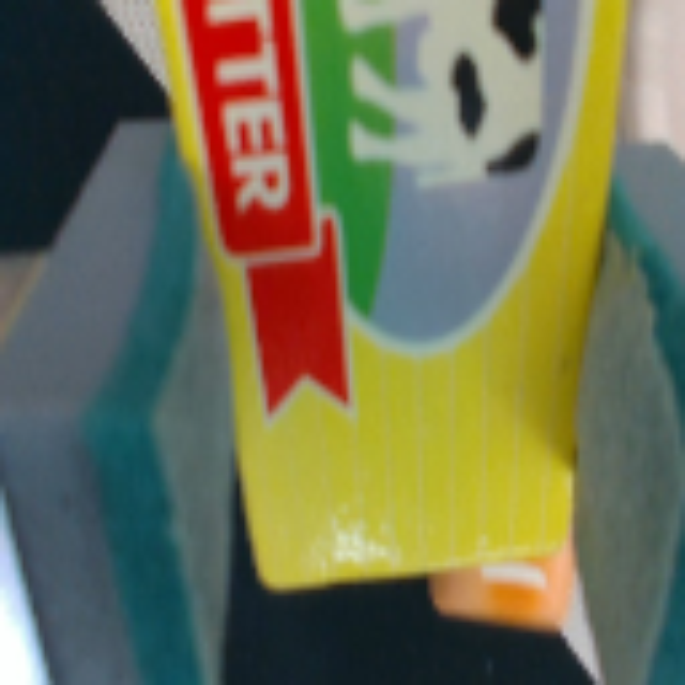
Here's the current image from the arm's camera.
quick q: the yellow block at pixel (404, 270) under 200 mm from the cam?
Yes
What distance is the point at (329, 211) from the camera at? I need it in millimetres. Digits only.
74
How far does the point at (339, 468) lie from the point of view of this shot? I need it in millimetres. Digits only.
90
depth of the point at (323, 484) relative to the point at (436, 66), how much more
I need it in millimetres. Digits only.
24
